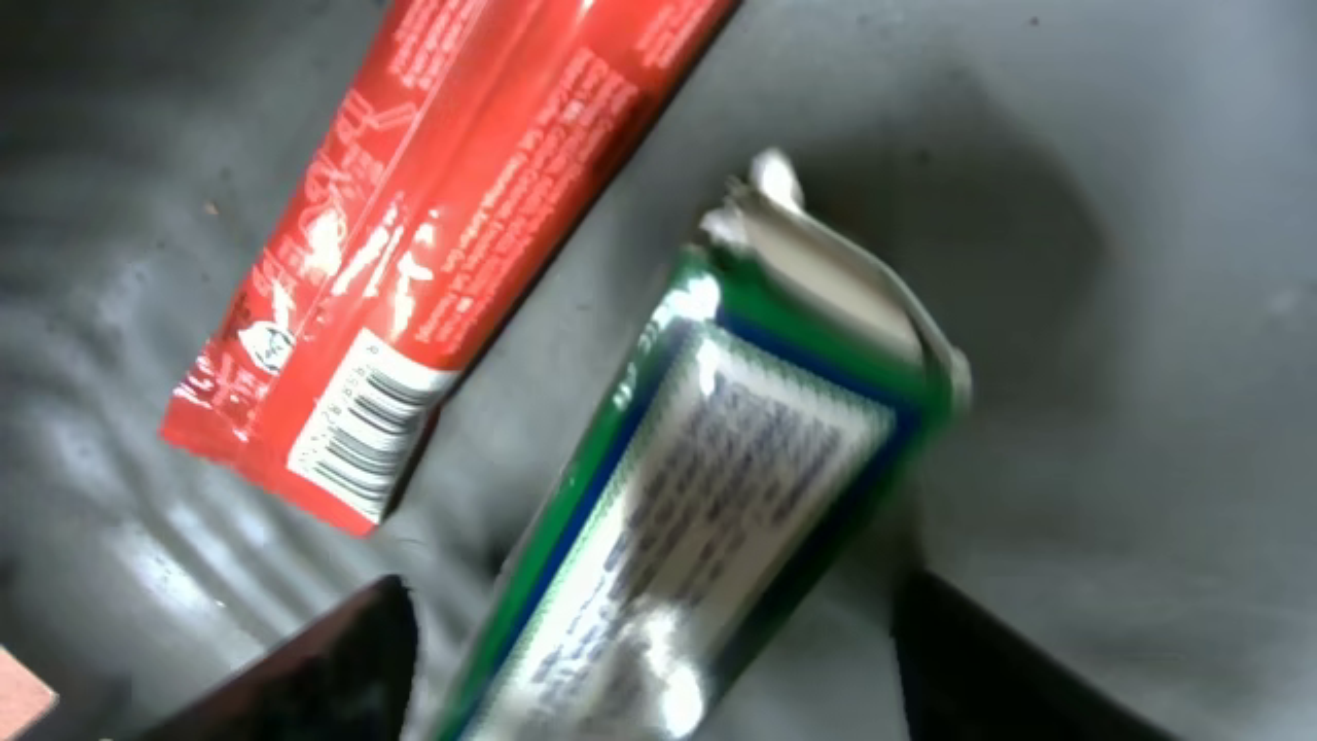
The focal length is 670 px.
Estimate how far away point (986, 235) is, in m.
0.08
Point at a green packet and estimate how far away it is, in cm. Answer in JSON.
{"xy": [793, 381], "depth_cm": 6.0}
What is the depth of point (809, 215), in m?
0.08
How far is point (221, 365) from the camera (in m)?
0.09
